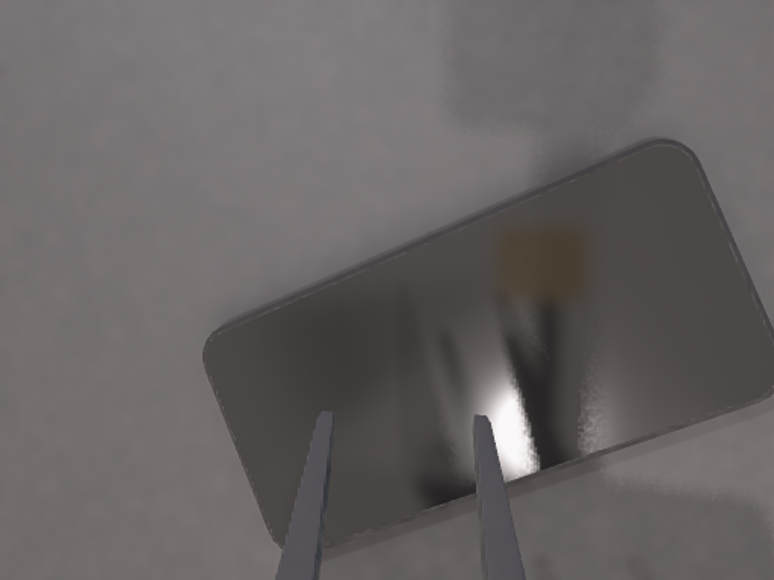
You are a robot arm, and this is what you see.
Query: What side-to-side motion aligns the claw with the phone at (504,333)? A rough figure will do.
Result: I'd say 3cm to the right.
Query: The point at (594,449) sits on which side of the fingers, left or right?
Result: The answer is right.
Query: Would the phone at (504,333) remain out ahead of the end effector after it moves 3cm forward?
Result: yes
